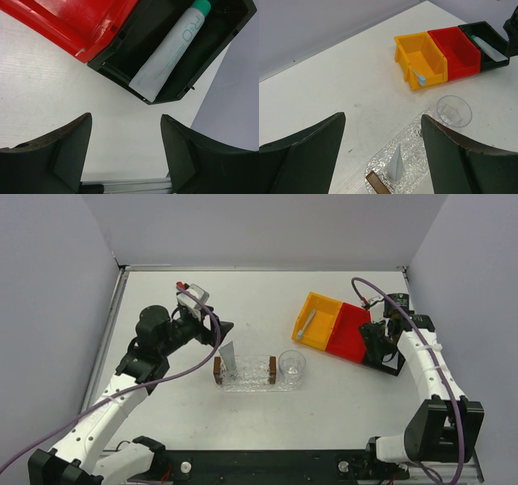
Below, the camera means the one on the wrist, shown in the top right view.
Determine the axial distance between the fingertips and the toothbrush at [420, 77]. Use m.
0.25 m

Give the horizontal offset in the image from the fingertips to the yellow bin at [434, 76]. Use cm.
14 cm to the right

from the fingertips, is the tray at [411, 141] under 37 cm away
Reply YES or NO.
YES

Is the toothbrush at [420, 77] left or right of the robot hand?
right

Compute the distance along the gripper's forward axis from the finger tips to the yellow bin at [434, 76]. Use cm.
28 cm

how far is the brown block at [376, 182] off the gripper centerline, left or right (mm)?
15 mm to the left

